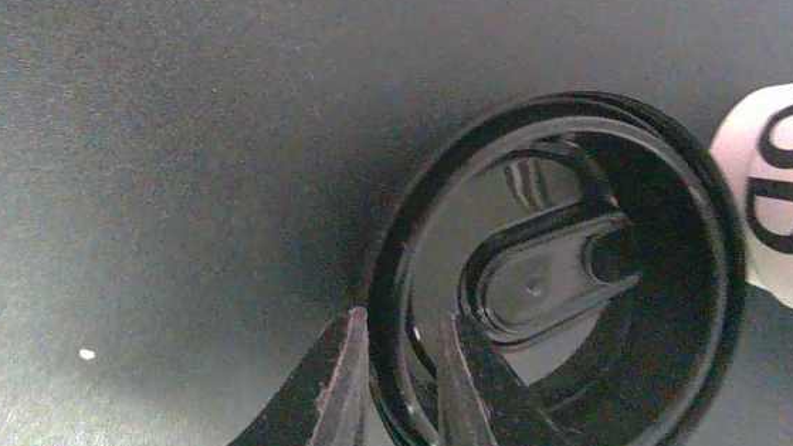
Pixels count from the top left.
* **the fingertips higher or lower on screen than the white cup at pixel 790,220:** lower
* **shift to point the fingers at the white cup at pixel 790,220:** right: 9.1 cm and up: 0.0 cm
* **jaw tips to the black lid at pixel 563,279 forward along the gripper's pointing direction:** 3.7 cm
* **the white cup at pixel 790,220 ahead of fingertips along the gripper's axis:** 3.9 cm
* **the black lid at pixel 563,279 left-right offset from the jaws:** right: 3.9 cm
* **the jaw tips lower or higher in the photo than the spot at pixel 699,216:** lower
